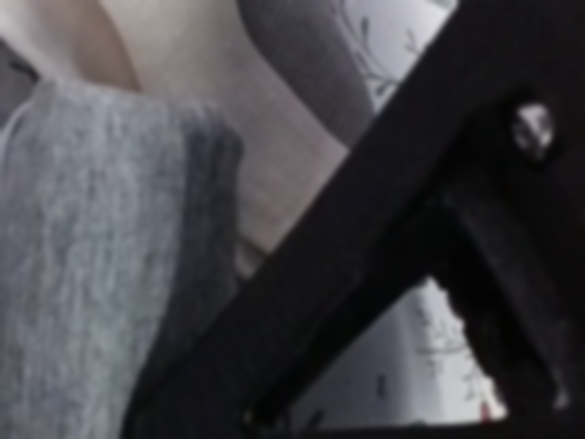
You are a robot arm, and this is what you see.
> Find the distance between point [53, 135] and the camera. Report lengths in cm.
roughly 8.7 centimeters
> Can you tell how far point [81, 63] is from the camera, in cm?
roughly 11.6 centimeters
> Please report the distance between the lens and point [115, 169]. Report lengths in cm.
roughly 8.9 centimeters
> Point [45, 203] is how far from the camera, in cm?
roughly 8.4 centimeters
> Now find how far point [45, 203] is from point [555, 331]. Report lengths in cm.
roughly 6.7 centimeters
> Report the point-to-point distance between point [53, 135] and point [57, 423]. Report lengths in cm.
roughly 3.8 centimeters
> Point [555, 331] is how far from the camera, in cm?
roughly 8.1 centimeters
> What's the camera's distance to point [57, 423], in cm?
roughly 7.8 centimeters
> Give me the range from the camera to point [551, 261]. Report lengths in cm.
roughly 8.1 centimeters
